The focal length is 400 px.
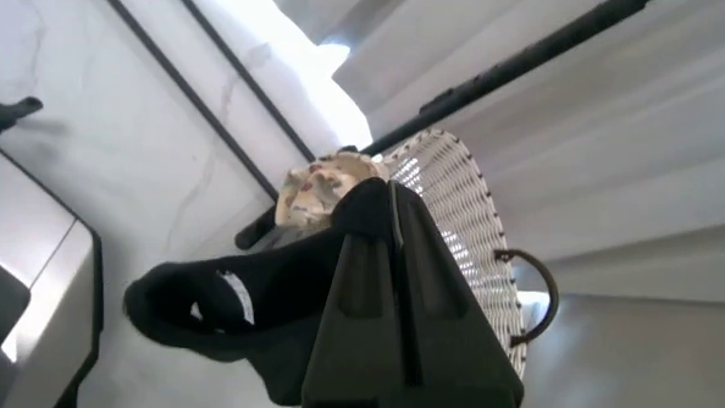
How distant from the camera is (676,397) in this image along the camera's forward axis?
972 millimetres

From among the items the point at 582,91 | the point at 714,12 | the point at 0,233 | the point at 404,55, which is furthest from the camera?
the point at 404,55

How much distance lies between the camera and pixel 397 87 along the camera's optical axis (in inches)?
41.87

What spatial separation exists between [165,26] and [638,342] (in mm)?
1480

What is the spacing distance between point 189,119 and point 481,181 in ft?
2.061

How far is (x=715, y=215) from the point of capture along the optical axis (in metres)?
0.816

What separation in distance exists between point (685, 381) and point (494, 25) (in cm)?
98.6

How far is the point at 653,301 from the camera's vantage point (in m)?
1.157

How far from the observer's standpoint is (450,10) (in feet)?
2.836

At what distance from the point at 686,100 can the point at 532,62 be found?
1.501 ft

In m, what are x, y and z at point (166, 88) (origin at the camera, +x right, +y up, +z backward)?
(-0.426, 0.251, -0.840)

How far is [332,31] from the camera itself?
107.0 cm

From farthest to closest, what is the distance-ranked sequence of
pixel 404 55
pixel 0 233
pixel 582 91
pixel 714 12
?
pixel 404 55, pixel 582 91, pixel 714 12, pixel 0 233

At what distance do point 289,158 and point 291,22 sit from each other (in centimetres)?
38.2

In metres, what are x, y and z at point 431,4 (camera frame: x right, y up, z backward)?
(0.152, 0.443, -0.878)

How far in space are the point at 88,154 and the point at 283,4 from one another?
0.622 m

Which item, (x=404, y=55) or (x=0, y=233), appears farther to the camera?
(x=404, y=55)

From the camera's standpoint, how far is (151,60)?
2.735 feet

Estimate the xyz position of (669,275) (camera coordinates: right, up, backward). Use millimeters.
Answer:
(773, -180, -998)

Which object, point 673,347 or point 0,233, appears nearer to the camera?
point 0,233

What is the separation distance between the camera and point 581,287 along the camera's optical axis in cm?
117.7

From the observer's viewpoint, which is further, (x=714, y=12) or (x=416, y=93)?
(x=416, y=93)

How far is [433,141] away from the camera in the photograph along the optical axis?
0.653 m
